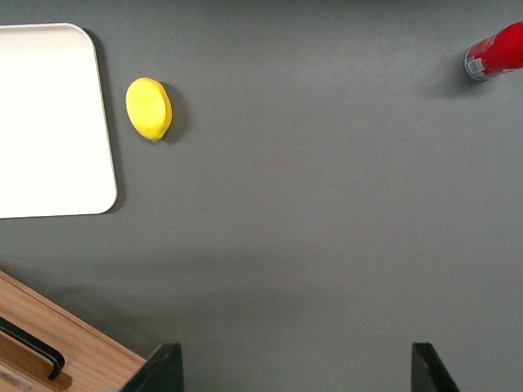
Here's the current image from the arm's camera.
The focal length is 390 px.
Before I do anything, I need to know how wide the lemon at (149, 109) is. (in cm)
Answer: 5.9 centimeters
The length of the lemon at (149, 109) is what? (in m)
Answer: 0.085 meters
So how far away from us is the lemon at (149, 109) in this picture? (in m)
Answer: 0.528 meters
